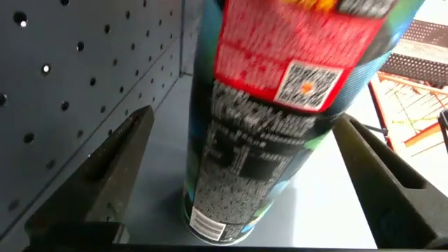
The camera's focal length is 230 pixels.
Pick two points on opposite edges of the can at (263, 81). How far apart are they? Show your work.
Actual size ≈ 5.5 cm
Opposite edges: (200, 32), (328, 132)
Apparent size = √((328 - 200)² + (132 - 32)²) = 162 px
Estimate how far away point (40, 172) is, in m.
0.12
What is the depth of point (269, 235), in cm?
18.5
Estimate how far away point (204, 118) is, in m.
0.09
